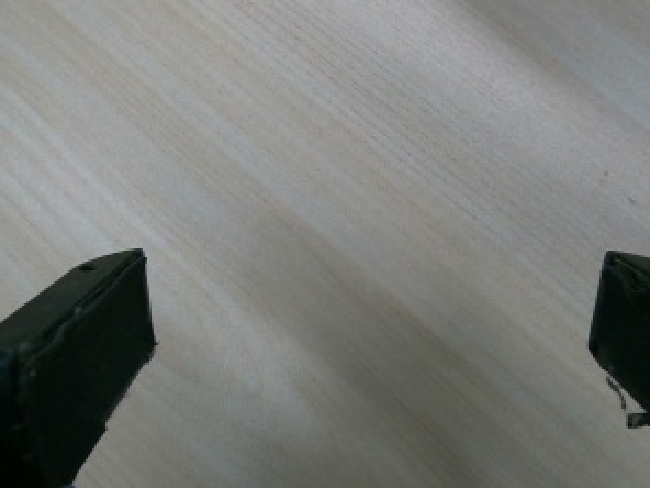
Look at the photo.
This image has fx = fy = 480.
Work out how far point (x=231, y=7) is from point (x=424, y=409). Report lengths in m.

0.129 metres.

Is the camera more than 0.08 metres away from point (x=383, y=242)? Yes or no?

Yes.

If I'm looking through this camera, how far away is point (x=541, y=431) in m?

0.130 metres.

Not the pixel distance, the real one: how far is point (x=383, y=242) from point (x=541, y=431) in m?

0.067 metres.

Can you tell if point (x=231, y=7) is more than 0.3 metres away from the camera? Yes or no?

No.

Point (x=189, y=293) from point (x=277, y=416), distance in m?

0.044 metres.

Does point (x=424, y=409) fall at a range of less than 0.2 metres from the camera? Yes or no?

Yes.

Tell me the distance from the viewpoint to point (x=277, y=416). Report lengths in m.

0.138 metres.

